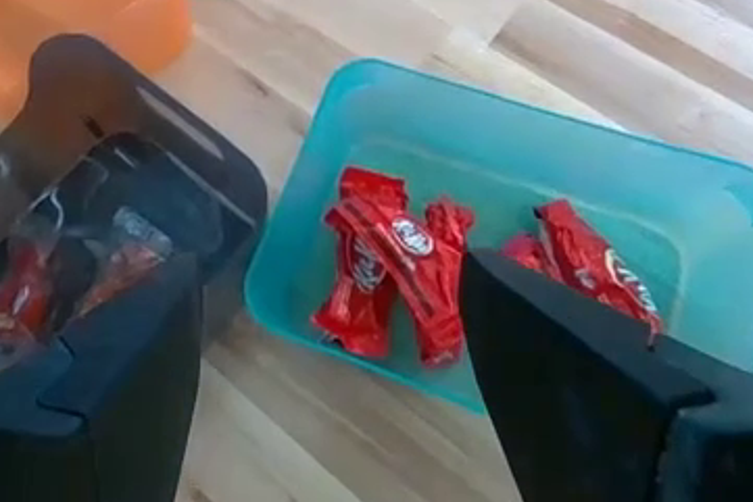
| the red wrapper seen at 593,271 offset left or right | right 12.6 centimetres |
| the red wrapper seen at 593,271 range from camera | 29.5 centimetres |
